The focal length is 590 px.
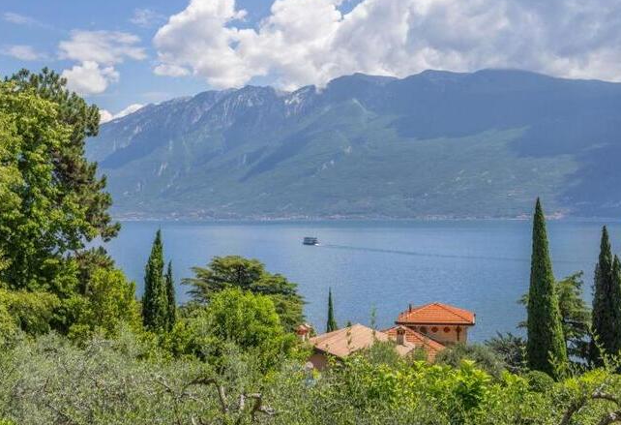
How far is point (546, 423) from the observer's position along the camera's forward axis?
17.2 ft

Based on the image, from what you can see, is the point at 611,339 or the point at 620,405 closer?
the point at 620,405

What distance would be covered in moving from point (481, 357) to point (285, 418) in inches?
997

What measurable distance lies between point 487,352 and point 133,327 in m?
17.8

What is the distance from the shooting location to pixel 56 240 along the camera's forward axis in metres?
20.3

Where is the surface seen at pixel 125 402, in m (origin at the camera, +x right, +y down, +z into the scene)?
(-2.30, 2.36, 7.22)

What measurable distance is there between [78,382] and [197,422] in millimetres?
4292

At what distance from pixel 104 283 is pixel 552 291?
18.7m

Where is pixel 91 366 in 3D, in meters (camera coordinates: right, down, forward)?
(-3.57, 2.51, 9.47)

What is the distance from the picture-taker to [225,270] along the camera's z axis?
40656 mm

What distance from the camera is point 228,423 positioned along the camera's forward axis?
5.43 meters

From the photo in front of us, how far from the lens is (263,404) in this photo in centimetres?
613

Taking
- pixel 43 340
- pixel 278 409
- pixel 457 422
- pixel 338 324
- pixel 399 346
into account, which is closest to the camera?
pixel 278 409

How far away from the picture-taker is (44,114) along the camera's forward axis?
19.1 meters

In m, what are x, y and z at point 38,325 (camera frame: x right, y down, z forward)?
(-8.71, 3.62, 18.54)

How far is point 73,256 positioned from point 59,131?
496 centimetres

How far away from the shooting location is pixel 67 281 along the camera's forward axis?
67.1 feet

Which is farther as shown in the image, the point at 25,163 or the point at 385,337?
the point at 385,337

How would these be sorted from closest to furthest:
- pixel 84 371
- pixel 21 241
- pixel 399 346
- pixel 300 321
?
pixel 84 371, pixel 21 241, pixel 399 346, pixel 300 321

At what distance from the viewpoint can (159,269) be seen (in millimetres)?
27358

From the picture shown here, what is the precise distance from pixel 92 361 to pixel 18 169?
11.2 m

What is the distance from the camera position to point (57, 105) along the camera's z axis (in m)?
20.3

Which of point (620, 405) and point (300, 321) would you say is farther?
point (300, 321)
